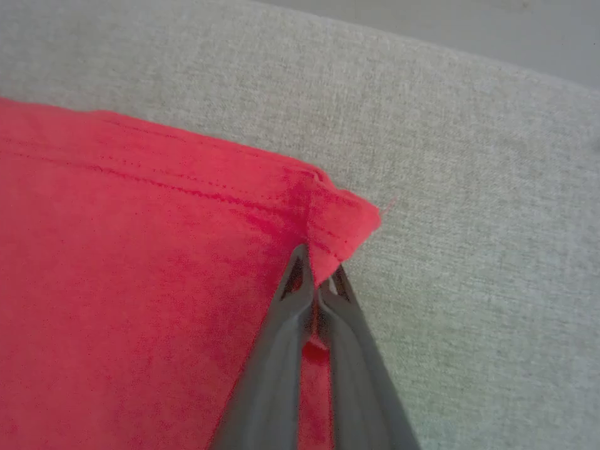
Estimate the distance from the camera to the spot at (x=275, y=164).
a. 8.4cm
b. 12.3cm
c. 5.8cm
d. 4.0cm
b
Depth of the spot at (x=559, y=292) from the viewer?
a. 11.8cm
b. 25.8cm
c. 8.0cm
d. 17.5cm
a
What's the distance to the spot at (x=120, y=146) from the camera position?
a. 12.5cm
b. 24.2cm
a
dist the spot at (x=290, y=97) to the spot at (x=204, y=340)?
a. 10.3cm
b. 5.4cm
a
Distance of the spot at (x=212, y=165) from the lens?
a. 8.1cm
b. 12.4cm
b
